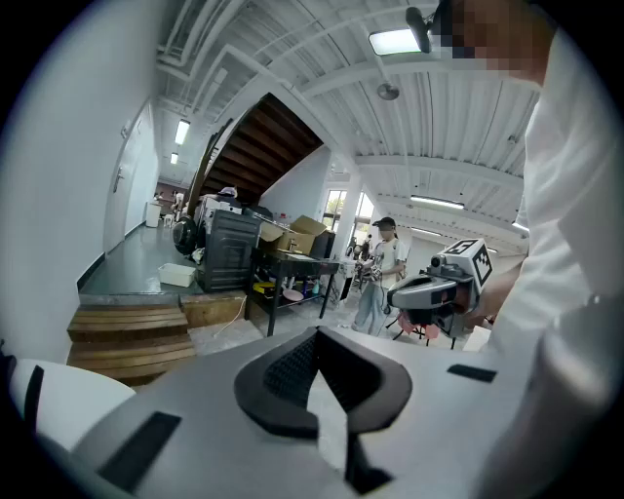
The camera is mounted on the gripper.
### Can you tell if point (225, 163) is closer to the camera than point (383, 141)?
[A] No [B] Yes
A

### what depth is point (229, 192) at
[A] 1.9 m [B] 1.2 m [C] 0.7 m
A

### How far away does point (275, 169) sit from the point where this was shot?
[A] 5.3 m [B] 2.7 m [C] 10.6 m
B

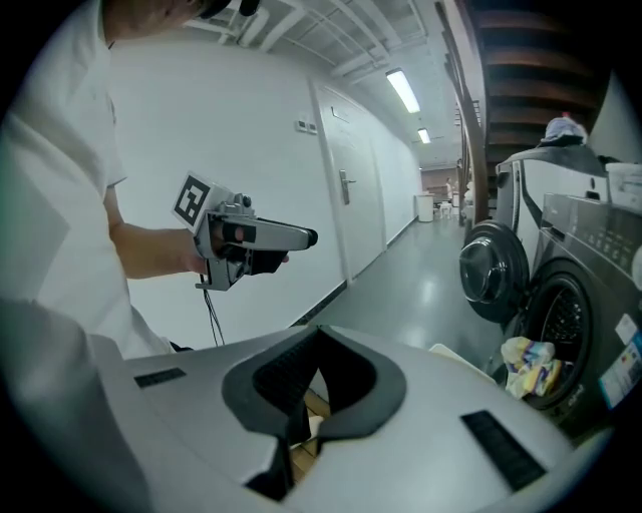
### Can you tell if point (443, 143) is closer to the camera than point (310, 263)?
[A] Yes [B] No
B

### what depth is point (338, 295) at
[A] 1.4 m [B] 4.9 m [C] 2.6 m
A

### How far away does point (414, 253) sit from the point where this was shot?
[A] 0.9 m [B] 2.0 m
B

